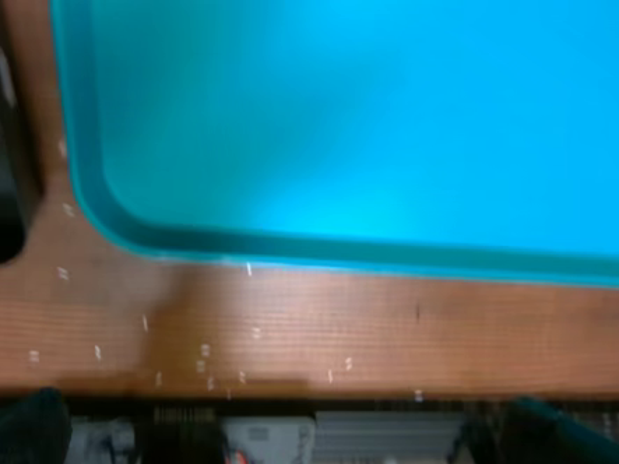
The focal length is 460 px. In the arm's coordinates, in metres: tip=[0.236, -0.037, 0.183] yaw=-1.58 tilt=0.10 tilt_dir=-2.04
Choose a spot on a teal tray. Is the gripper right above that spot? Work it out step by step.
Teal tray: at (457, 139)
Where the gripper would land: (257, 154)
Offset right in the picture ≈ 0.117 m
Offset up in the picture ≈ 0.008 m
Picture right, in the arm's axes = (cos(yaw), sin(yaw)) = (cos(-1.58), sin(-1.58)) = (-0.009, -1.000)
Picture up, in the arm's axes = (-sin(yaw), cos(yaw)) = (1.000, -0.009)
Move = offset right * picture right + offset up * picture up = 0.117 * (-0.009, -1.000) + 0.008 * (1.000, -0.009) = (0.007, -0.117) m
New position = tip + move = (0.236, -0.037) + (0.007, -0.117) = (0.243, -0.154) m
Distance to move = sqrt(0.007^2 + (-0.117)^2) = 0.117 m
Lined up (within 0.02 m)? 0.117 >= 0.02, so no
